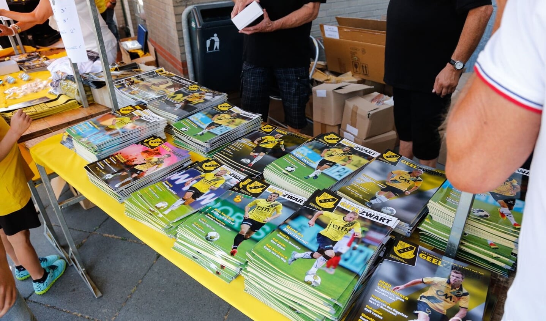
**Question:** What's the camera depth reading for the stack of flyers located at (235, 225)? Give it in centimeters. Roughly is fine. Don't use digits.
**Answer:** one hundred thirty-eight centimetres

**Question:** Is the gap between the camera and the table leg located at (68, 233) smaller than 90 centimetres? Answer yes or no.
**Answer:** no

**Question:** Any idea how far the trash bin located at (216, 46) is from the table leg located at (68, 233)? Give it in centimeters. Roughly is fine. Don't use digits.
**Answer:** one hundred forty-five centimetres

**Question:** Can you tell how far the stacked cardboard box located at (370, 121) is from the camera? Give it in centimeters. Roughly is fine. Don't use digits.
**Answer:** two hundred sixty-five centimetres

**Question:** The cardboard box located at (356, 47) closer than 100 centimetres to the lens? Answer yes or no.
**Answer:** no

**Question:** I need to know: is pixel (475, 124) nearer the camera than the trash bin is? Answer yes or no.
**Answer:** yes

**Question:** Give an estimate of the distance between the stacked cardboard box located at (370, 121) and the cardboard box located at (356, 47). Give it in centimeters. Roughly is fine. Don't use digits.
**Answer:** sixty-six centimetres

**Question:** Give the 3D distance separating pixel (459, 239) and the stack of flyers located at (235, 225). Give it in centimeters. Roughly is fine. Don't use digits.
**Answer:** sixty-three centimetres

